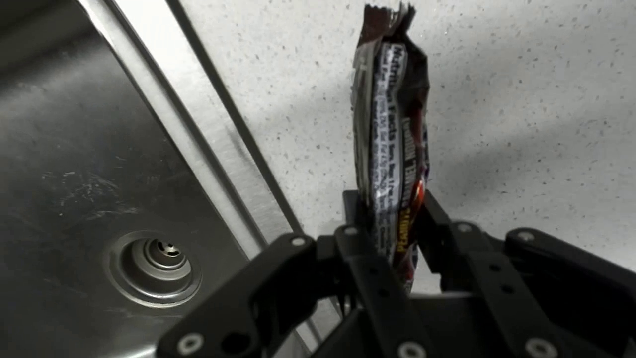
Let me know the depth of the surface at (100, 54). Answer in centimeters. 33.5
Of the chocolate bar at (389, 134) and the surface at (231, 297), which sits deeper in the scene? chocolate bar at (389, 134)
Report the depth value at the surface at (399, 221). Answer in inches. 5.5
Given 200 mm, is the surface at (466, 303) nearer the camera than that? yes
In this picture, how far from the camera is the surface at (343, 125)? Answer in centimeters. 24.0
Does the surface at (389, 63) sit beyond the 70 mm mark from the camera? yes
